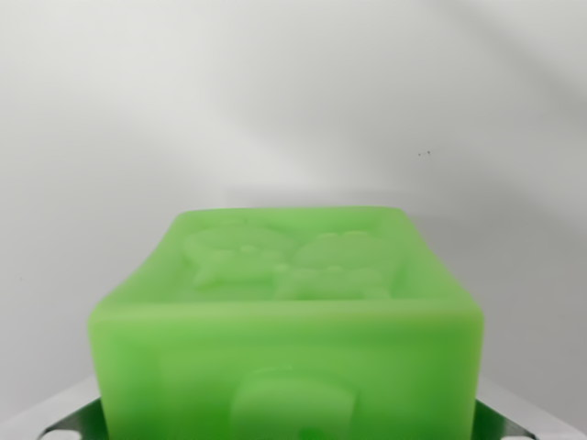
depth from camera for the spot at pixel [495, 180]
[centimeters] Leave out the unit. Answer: 13.6
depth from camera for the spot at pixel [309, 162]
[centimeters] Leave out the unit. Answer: 13.4
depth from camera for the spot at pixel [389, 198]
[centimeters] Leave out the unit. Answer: 13.8
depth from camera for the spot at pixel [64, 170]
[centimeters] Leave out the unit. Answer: 13.5
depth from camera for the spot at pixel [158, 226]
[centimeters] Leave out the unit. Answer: 14.0
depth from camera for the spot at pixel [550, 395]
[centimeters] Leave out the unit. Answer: 15.7
